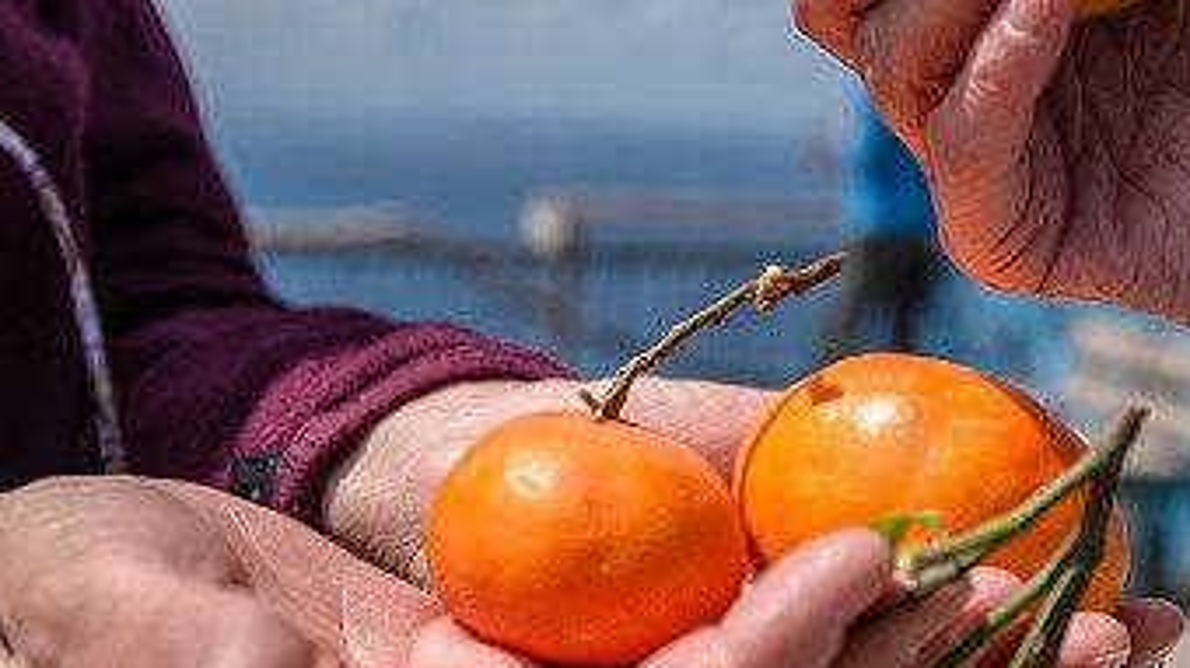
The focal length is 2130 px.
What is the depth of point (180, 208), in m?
0.53
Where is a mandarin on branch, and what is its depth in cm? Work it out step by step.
Location: (911, 463)
Edge pixels: (743, 438), (1121, 519)
Apparent size = √((1121 - 743)² + (519 - 438)²) = 387 px
Actual size ≈ 7.0 cm
Distance = focal length × actual size / apparent size = 2130 × 7.0 / 387 = 38.5 cm
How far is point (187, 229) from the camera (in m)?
0.54
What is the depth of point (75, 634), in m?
0.30
